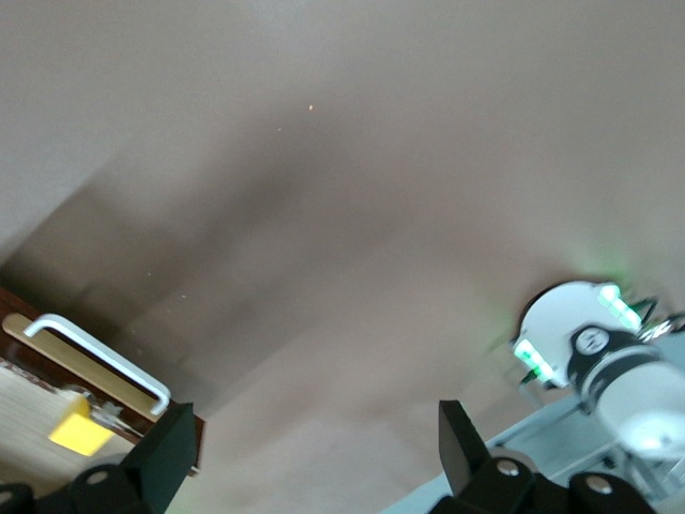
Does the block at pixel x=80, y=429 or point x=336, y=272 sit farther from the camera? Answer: Point x=336, y=272 is further away.
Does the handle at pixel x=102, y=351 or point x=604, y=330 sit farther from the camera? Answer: Point x=604, y=330 is further away.
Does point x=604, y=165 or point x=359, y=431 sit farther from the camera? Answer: Point x=359, y=431 is further away.
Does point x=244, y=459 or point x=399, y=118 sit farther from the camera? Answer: Point x=244, y=459 is further away.
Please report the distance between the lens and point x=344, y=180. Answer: Point x=344, y=180 sits about 21.1 inches away.
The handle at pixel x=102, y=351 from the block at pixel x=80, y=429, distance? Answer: My estimate is 3.8 inches.
